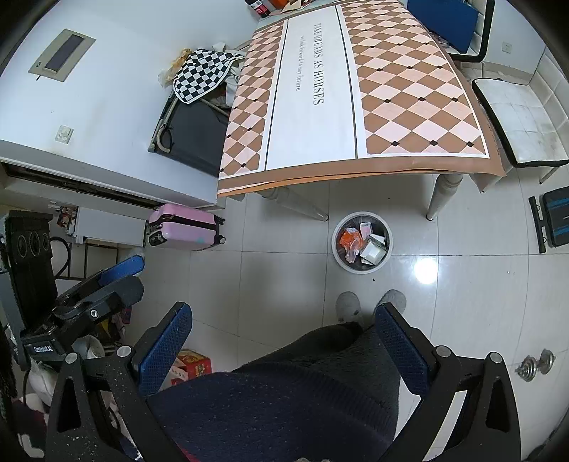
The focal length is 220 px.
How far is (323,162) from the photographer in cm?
45.6

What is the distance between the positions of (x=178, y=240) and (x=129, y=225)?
1.428 meters

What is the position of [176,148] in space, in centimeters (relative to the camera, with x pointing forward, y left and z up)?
(106.7, 61.5, 52.9)

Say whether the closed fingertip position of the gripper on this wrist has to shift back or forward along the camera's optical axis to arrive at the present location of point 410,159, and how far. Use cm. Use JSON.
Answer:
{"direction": "forward", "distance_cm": 22.6}

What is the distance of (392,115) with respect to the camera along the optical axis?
1.267 ft

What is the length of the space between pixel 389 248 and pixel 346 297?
35.1 cm

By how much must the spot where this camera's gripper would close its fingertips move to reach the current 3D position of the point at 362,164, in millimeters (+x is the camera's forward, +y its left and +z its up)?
(279, -159, 193)

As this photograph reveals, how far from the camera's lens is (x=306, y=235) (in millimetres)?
1221

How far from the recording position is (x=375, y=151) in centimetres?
39.6

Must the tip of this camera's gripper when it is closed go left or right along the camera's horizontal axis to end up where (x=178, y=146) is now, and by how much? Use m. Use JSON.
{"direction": "left", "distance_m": 0.607}

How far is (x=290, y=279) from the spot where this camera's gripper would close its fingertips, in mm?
1094

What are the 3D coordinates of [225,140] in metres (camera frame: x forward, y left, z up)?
(0.649, 0.193, 0.331)

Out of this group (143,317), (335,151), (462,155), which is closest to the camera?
(462,155)

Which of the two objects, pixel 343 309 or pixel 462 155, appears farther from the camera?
pixel 343 309

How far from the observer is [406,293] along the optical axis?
2.958 ft

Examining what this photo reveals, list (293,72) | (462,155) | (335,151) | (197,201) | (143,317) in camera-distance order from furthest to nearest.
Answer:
(143,317) → (197,201) → (293,72) → (335,151) → (462,155)

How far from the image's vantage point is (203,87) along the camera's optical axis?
1.000 m

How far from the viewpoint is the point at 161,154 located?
3.511 feet

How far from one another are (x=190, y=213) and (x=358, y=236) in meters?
1.052

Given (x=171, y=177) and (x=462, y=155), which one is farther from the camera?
(x=171, y=177)

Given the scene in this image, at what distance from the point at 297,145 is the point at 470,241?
3.120 feet

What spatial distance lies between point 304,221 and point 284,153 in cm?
75.2

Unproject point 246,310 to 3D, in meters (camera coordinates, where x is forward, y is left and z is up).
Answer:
(1.299, 0.232, -0.430)

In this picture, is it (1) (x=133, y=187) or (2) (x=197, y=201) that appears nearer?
(1) (x=133, y=187)

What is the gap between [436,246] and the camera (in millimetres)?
873

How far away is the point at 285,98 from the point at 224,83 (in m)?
0.868

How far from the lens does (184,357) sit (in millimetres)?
1303
